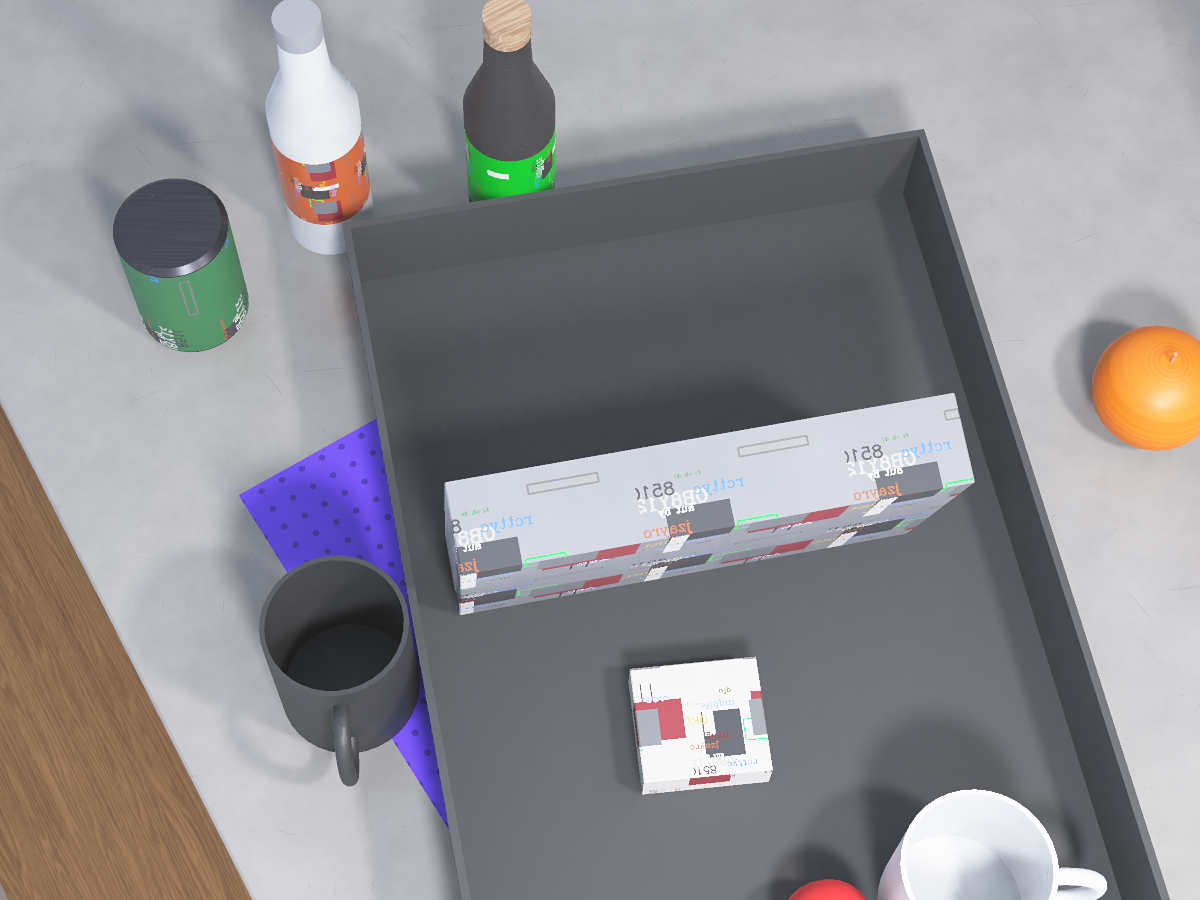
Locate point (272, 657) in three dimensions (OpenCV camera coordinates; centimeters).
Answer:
(-19.7, 12.5, 126.8)

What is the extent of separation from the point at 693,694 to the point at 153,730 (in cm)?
95.6

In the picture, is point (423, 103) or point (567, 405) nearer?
point (567, 405)

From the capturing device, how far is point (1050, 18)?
1573 millimetres

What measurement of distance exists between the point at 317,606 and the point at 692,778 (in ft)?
0.84

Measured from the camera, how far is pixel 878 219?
4.895 ft

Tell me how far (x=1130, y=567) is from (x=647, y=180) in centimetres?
41.0

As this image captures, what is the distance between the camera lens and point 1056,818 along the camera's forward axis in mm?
1310

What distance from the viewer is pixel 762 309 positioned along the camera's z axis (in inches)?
57.44

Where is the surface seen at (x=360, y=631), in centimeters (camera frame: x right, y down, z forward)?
(-15.3, 11.6, 135.0)

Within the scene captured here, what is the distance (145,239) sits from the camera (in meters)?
1.35

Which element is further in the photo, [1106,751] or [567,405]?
[567,405]

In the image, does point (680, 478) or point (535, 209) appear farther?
point (535, 209)

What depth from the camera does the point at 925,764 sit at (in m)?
1.32

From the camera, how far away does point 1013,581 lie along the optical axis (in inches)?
54.20

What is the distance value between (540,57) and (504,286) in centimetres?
19.6

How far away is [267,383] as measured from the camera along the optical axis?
4.690 feet
